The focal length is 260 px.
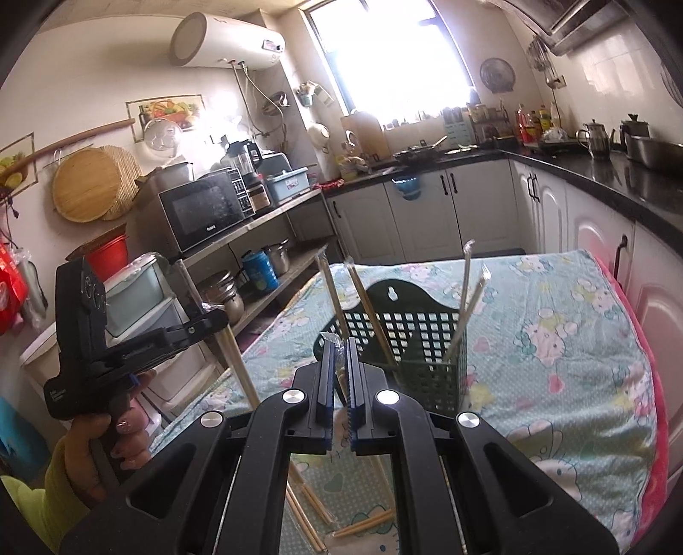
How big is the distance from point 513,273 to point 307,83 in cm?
217.5

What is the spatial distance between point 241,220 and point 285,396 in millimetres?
1252

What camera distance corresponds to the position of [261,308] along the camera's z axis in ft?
3.88

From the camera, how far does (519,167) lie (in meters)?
1.03

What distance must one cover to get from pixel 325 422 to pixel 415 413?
0.03 metres

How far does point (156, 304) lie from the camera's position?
0.80 meters

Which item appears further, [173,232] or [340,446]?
[173,232]

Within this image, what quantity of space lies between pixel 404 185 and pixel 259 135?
120.6 centimetres

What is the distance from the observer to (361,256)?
193.7 cm

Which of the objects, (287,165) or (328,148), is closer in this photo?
(287,165)

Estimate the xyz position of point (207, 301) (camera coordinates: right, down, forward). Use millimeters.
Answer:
(-545, 84, 988)

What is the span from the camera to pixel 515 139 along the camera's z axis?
1.31m

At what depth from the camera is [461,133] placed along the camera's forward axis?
5.342 ft

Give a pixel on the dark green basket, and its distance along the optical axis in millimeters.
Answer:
(421, 337), 305 millimeters

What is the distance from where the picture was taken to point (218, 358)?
3.361 ft

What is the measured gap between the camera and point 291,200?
1.53m

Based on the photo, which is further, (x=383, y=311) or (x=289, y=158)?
(x=289, y=158)

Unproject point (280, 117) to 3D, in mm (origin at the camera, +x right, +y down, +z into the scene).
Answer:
(-466, -1299, 1753)
